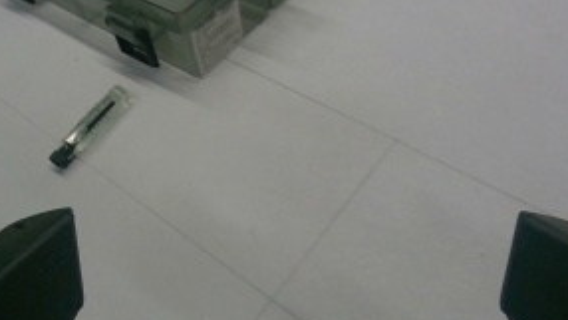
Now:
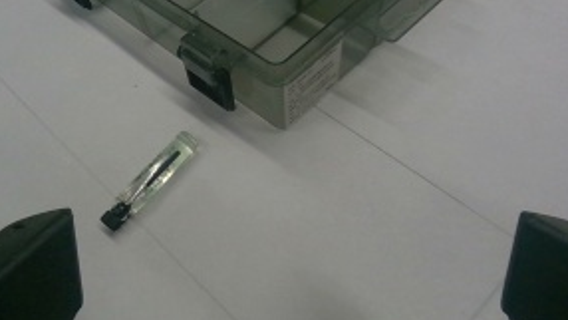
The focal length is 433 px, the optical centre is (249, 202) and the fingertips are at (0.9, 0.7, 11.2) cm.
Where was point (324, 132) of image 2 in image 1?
[234, 76]
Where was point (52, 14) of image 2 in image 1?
[0, 12]
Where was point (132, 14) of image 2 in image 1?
[70, 5]
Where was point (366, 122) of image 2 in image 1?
[268, 65]
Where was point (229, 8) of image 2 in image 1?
out of view
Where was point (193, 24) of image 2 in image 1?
out of view
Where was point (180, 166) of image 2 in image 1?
[117, 114]
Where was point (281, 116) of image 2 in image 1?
[195, 64]
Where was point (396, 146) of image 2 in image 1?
[292, 80]
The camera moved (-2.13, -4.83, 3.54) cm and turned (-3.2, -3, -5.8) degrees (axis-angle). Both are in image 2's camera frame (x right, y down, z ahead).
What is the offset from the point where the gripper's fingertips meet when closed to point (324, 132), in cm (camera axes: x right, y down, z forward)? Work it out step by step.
Same point in image 1: (234, 76)
Lens distortion: small
With the camera's turn undone = (234, 76) rotated by (3.2, 3, 5.8) degrees = (271, 50)
Parallax in y = 50 - 132 = -82 px
Pixels from centre = 50 - 202 = -152 px
Depth = (focal length * move down - pixels from centre * move ahead) / parallax = (433 * (-4.83) - (-152) * 3.54) / (-82) = (-2091.39 - (-538.08)) / (-82) = -1553.31 / (-82) = 18.9 cm
Right of the camera = (x - centre x) * depth / focal length = (324 - 249) * 18.9 / 433 = 3.3 cm
Down from the camera = (y - centre y) * depth / focal length = (132 - 202) * 18.9 / 433 = -3.1 cm
From the fingertips = (right, down, depth) - fingertips = (3.3, -3.1, 18.9) - (0.9, 0.7, 11.2) = (2.4, -3.8, 7.7) cm
Between the fingers? no
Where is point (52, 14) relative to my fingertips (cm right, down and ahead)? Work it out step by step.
Same point in image 1: (0, 12)
Lens distortion: small
With the camera's turn undone = (0, 12) rotated by (3.2, 3, 5.8) degrees = (44, -35)
Parallax in y = -35 - 14 = -49 px
Pixels from centre = -35 - 202 = -237 px
Depth = (focal length * move down - pixels from centre * move ahead) / parallax = (433 * (-4.83) - (-237) * 3.54) / (-49) = (-2091.39 - (-838.98)) / (-49) = -1252.41 / (-49) = 25.6 cm
Right of the camera = (x - centre x) * depth / focal length = (52 - 249) * 25.6 / 433 = -11.6 cm
Down from the camera = (y - centre y) * depth / focal length = (14 - 202) * 25.6 / 433 = -11.1 cm
From the fingertips = (right, down, depth) - fingertips = (-11.6, -11.1, 25.6) - (0.9, 0.7, 11.2) = (-12.5, -11.8, 14.4) cm
Between the fingers? no
